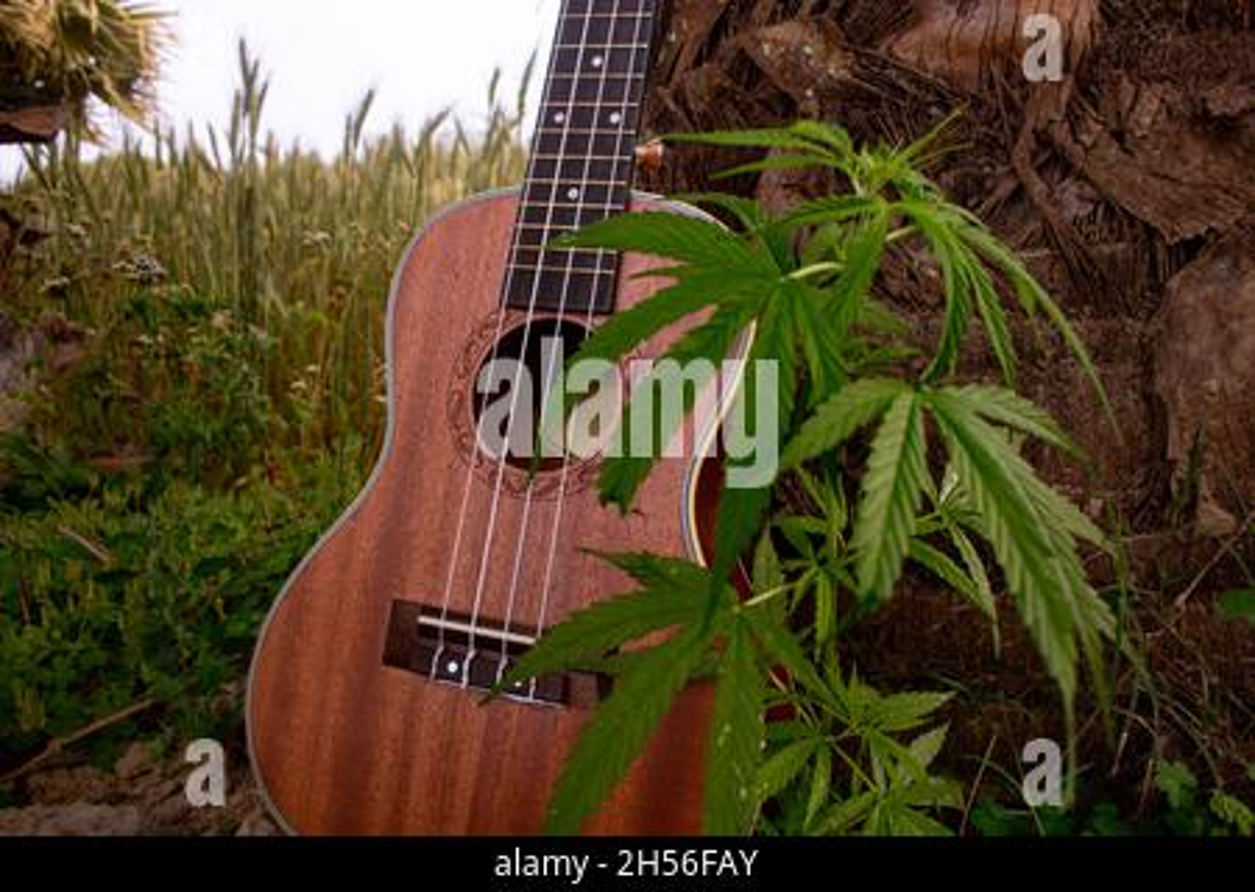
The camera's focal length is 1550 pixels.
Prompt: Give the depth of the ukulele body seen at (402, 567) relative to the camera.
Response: 25.4 inches from the camera.

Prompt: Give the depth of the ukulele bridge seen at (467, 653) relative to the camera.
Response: 24.4 inches from the camera.

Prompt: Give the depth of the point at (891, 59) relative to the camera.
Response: 28.0 inches from the camera.

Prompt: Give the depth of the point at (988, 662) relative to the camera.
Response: 27.6 inches from the camera.

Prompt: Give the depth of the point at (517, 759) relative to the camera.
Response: 23.7 inches from the camera.

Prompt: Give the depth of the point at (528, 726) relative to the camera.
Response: 23.7 inches from the camera.

